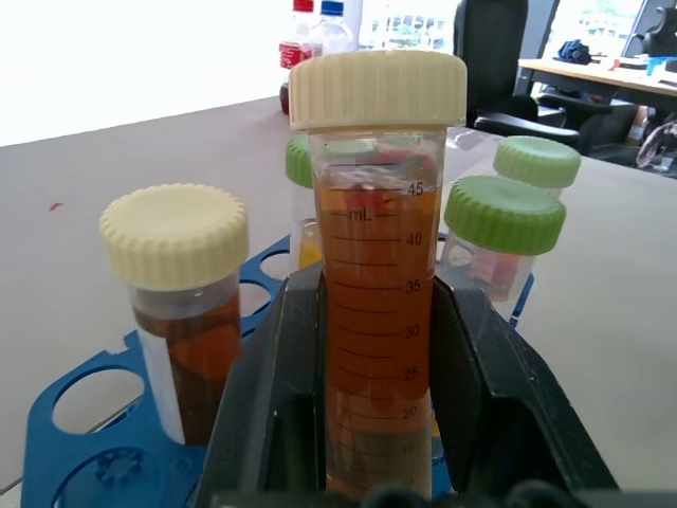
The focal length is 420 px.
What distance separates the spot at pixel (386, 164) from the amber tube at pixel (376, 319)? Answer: 2.9 centimeters
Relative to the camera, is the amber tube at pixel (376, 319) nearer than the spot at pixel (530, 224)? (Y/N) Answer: Y
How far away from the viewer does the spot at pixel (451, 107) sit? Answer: 7.2 centimeters
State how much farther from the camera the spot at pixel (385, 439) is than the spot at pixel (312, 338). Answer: 2.3 centimeters
